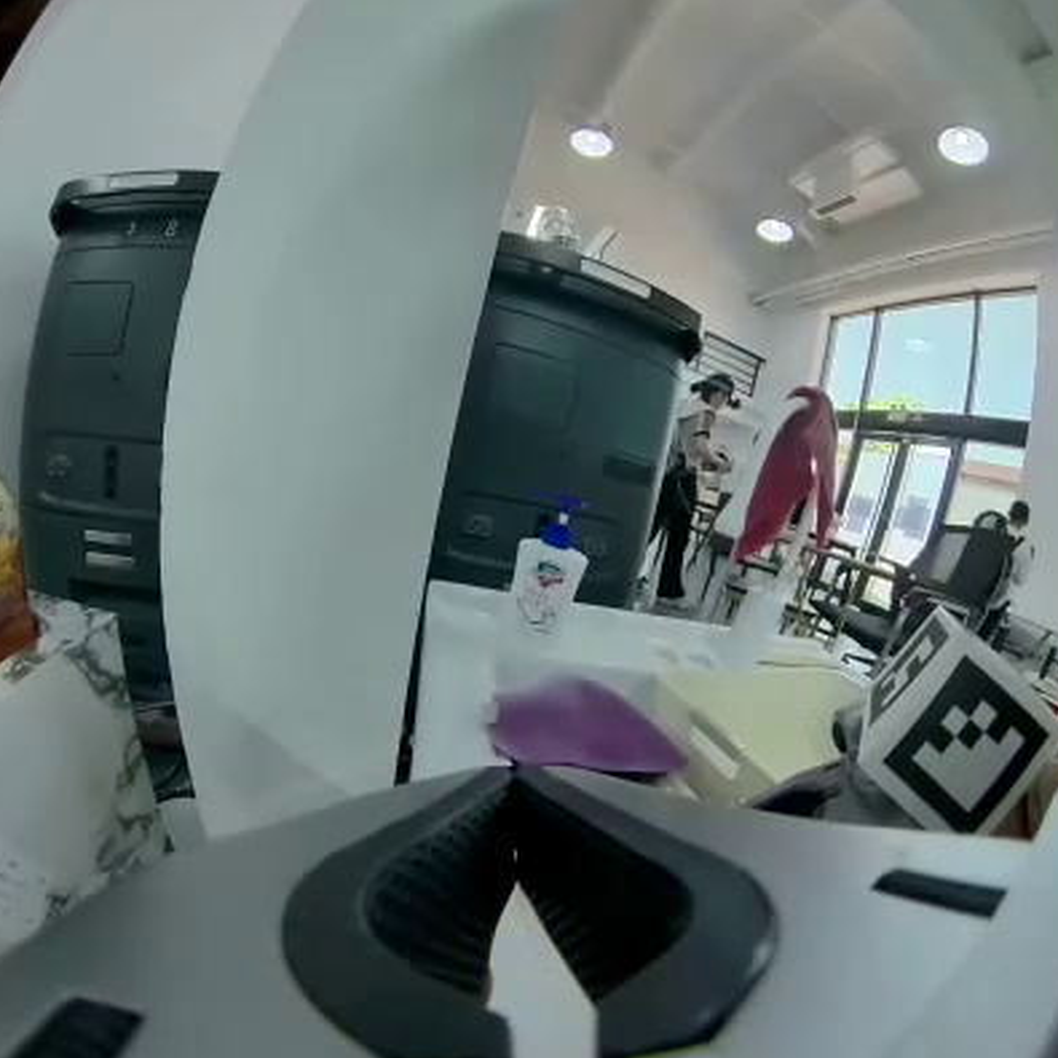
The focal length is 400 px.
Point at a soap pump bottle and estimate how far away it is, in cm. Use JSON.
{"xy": [553, 569], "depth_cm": 41.8}
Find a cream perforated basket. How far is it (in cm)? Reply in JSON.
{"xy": [748, 759], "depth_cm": 29.9}
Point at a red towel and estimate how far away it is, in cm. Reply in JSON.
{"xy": [802, 454], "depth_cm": 36.4}
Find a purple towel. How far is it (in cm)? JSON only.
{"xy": [569, 721], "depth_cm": 29.9}
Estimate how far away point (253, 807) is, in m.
0.335
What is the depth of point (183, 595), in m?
0.267
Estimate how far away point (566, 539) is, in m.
0.425
